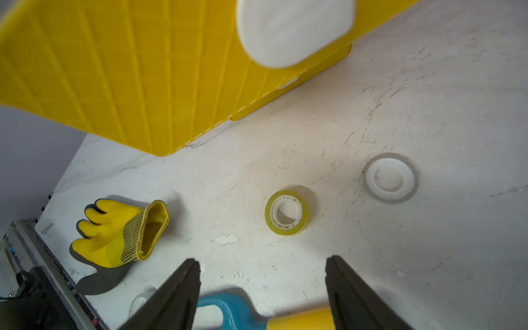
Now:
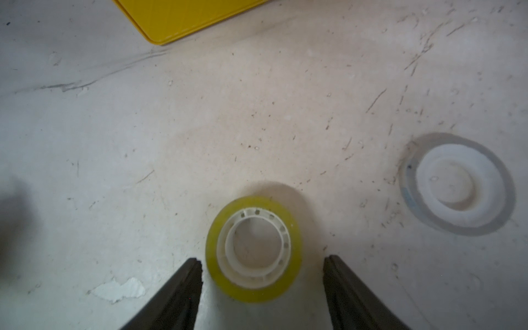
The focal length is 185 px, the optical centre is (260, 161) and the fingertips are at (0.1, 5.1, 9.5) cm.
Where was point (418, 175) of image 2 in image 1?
[367, 175]
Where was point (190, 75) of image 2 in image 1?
[251, 134]
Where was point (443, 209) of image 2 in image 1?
[381, 191]
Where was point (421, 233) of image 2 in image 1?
[373, 205]
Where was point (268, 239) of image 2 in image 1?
[293, 211]
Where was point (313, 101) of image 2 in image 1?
[315, 141]
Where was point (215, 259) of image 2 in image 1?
[269, 218]
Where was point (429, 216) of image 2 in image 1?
[373, 195]
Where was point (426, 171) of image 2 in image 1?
[371, 172]
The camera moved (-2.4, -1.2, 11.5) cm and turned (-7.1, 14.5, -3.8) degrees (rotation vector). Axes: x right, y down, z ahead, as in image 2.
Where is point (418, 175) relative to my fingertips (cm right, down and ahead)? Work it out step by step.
Match in image 1: (367, 175)
Lens distortion: small
Corrected for the turn = (367, 175) rotated by (7.1, -14.5, 3.8) degrees = (311, 157)
Parallax in x = 311 − 418 = -107 px
Pixels from centre = 311 − 260 = 51 px
Depth = (focal length × move right − pixels from centre × move ahead) ÷ parallax = (185 × (-2.4) − 51 × 11.5) ÷ (-107) = (-444 − 586.5) ÷ (-107) = -1030.5 ÷ (-107) = 9.6 cm
Right of the camera = (x − centre x) × depth ÷ focal length = (418 − 260) × 9.6 ÷ 185 = 8.2 cm
Down from the camera = (y − centre y) × depth ÷ focal length = (175 − 161) × 9.6 ÷ 185 = 0.7 cm
Offset = (right, down, depth) − fingertips = (8.2, 0.7, 9.6) − (0.1, 5.1, 9.5) = (8.1, -4.4, 0.1) cm
Between the fingers? no
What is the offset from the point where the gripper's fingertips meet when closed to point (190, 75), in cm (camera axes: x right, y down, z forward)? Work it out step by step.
Match in image 1: (251, 134)
Lens distortion: small
Corrected for the turn = (251, 134) rotated by (7.1, -14.5, 3.8) degrees = (204, 106)
Parallax in y = 106 − 75 = 31 px
Pixels from centre = 106 − 161 = -55 px
Depth = (focal length × move down − pixels from centre × move ahead) ÷ parallax = (185 × (-1.2) − (-55) × 11.5) ÷ 31 = (-222 − (-632.5)) ÷ 31 = 410.5 ÷ 31 = 13.2 cm
Right of the camera ≈ -5.0 cm
Down from the camera ≈ -5.7 cm
Offset = (right, down, depth) − fingertips = (-5.0, -5.7, 13.2) − (0.1, 5.1, 9.5) = (-5.1, -10.8, 3.7) cm
Between the fingers? no
